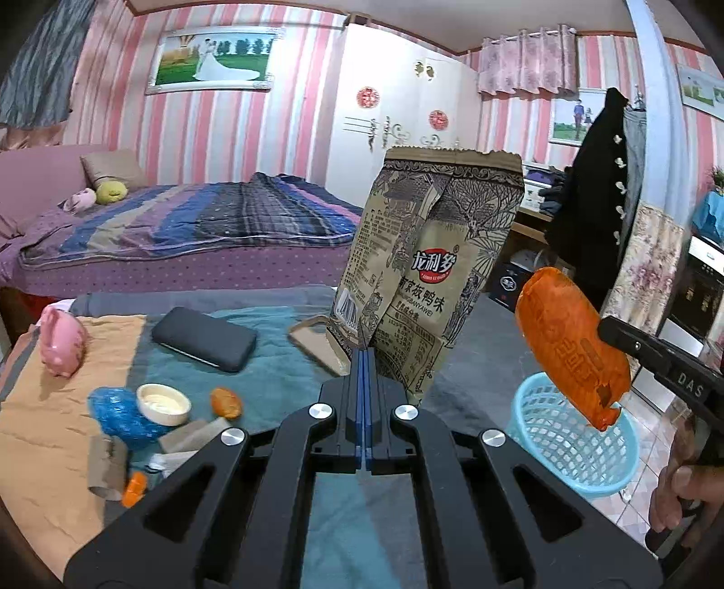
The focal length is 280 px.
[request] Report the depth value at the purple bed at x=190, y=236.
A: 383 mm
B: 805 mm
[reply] B: 805 mm
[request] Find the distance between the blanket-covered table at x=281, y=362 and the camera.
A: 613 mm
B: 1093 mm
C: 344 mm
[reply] C: 344 mm
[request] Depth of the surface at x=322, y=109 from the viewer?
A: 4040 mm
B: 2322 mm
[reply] B: 2322 mm
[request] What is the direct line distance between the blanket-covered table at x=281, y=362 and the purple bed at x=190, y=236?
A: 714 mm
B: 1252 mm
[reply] A: 714 mm
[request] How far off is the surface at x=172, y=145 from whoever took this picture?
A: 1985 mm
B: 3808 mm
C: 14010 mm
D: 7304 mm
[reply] A: 1985 mm
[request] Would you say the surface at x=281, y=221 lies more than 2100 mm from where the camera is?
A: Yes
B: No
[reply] B: No
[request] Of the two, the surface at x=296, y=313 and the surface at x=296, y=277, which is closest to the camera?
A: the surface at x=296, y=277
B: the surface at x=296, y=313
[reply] B: the surface at x=296, y=313
